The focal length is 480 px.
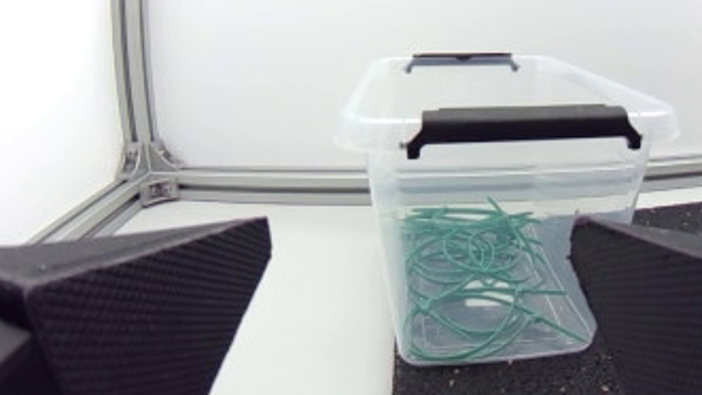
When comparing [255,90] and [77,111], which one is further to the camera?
[255,90]

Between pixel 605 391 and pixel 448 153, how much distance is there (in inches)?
7.50

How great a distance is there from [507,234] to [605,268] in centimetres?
18.5

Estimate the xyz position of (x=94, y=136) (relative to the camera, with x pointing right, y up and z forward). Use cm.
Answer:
(-33.7, 6.2, 56.4)

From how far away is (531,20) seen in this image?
550 mm

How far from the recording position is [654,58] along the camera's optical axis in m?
0.544

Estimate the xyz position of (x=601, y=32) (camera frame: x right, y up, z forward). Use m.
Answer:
(0.328, 0.208, 0.543)

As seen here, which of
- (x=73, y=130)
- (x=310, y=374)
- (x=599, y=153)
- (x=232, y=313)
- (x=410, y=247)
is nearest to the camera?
(x=232, y=313)

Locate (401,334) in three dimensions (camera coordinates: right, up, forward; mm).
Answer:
(31, -90, 304)

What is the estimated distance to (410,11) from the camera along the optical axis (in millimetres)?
565

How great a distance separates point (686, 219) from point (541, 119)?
0.376m

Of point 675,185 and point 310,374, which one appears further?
point 675,185

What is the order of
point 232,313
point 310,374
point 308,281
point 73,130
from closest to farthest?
1. point 232,313
2. point 310,374
3. point 308,281
4. point 73,130

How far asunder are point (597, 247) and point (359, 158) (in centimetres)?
57.1

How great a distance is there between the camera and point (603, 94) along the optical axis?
0.298 m

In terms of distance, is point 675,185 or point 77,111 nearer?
point 77,111

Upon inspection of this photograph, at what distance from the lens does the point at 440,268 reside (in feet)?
0.894

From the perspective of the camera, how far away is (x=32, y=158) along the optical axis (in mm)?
447

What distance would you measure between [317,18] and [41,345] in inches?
23.33

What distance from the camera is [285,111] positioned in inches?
25.01

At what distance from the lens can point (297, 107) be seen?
24.82 inches

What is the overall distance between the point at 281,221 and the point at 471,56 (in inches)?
11.60

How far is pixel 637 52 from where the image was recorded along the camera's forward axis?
0.545 meters
